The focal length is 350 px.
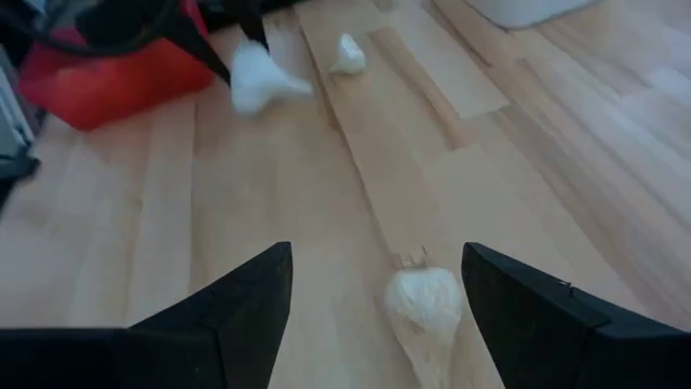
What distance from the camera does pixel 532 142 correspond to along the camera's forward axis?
0.254 meters

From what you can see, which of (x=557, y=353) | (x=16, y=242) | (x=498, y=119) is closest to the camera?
(x=557, y=353)

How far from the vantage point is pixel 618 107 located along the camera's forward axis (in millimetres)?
256

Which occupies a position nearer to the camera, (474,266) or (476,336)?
(474,266)

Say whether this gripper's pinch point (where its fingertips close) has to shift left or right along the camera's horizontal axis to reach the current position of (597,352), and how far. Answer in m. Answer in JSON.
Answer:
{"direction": "right", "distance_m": 0.030}

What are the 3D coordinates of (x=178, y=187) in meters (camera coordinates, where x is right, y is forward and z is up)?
(-0.148, 0.304, 0.008)

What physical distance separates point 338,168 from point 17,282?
0.272 m

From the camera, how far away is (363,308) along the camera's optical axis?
20.8 cm

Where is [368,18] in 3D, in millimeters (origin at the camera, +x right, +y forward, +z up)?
(22, 405, 206)

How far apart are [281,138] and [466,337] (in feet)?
0.714

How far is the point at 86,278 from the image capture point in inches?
10.45

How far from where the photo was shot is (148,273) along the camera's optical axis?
0.256 meters

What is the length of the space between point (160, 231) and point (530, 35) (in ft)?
1.216

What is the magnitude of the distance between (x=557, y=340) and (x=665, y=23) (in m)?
0.373

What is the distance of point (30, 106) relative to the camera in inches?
16.17

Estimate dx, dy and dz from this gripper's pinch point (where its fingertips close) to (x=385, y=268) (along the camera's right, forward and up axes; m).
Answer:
(0.012, 0.111, -0.026)

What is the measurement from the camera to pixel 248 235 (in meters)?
0.258

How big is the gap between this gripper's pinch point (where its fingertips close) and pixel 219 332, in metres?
0.060

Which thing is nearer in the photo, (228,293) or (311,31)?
(228,293)

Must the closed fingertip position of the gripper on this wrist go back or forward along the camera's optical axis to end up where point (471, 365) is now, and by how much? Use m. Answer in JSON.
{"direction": "forward", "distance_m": 0.070}

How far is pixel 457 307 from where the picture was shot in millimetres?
165

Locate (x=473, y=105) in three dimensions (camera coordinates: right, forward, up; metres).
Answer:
(0.102, 0.288, 0.075)

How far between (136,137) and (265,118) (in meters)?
0.143

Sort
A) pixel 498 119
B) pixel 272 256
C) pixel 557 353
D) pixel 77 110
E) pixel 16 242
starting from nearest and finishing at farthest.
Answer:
pixel 557 353
pixel 272 256
pixel 498 119
pixel 16 242
pixel 77 110

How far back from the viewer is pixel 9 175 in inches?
13.98

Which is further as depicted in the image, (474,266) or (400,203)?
(400,203)

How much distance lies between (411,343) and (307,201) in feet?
0.436
